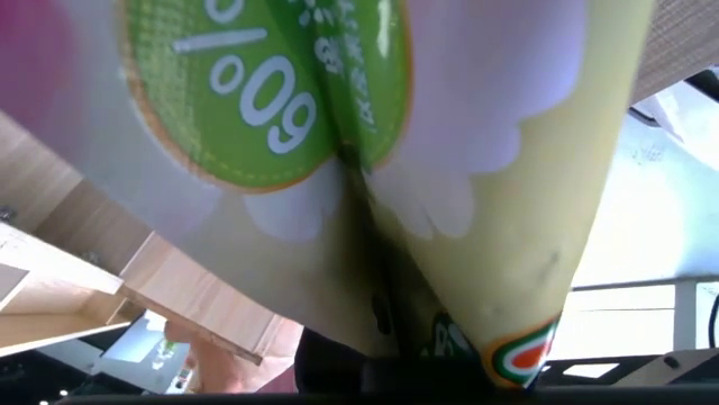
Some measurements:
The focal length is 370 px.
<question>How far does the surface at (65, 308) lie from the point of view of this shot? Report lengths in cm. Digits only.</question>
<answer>116.0</answer>
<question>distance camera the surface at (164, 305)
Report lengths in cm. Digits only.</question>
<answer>62.9</answer>
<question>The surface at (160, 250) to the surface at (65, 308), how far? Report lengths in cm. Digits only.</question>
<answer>82.5</answer>
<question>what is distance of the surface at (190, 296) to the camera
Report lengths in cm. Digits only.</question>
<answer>64.9</answer>
